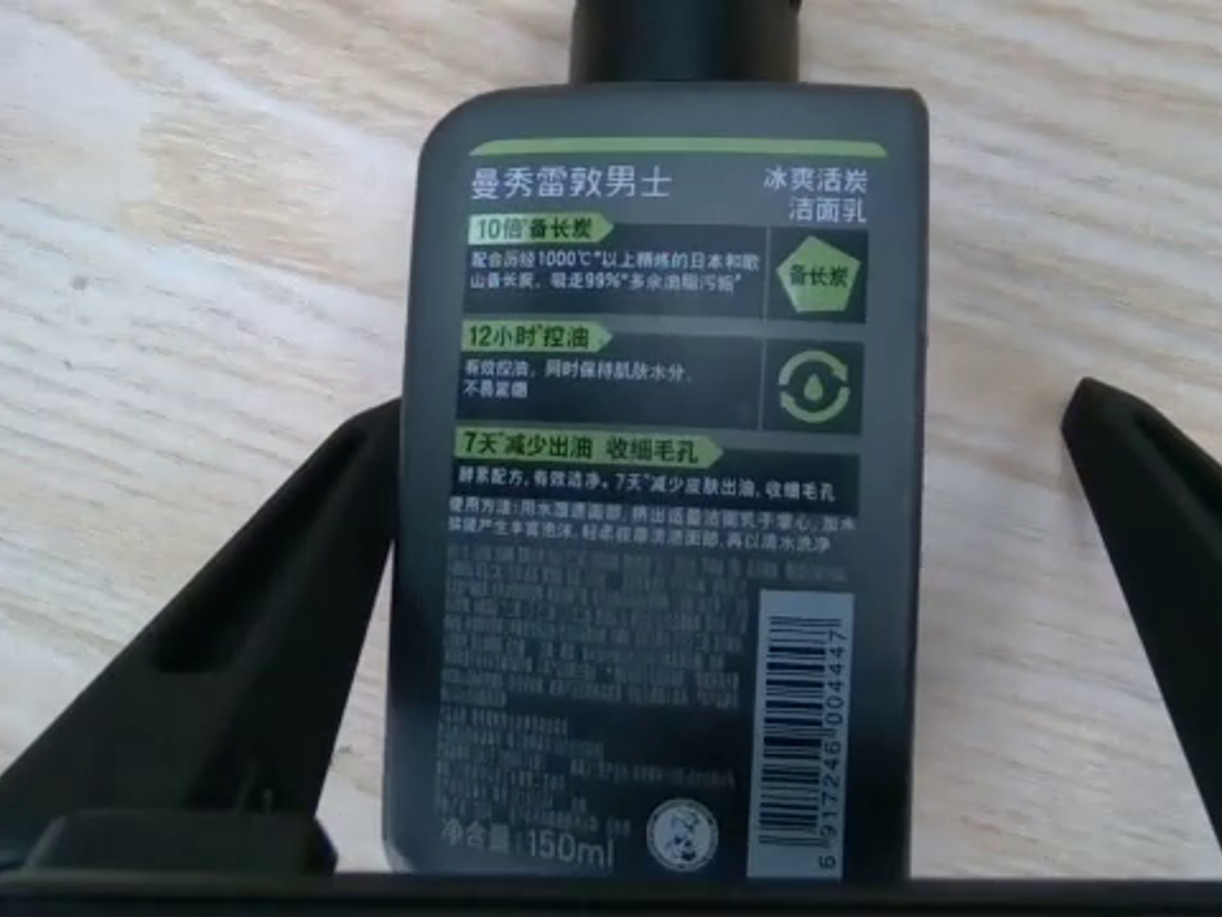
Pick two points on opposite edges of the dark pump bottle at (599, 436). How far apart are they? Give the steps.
Actual size: about 6.2 cm
Opposite edges: (402, 430), (919, 447)
Size in the image = sqrt((919 - 402)^2 + (447 - 430)^2) = 517 px
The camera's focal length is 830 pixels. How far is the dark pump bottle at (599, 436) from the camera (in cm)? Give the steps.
Distance from the camera = focal length * actual size / size in the image = 830 * 6.2 / 517 = 10.0 cm
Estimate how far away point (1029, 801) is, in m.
0.131
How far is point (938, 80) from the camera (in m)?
0.141
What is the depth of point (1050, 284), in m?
0.135
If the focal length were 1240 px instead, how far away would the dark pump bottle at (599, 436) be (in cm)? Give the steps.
Distance from the camera = focal length * actual size / size in the image = 1240 * 6.2 / 517 = 14.9 cm
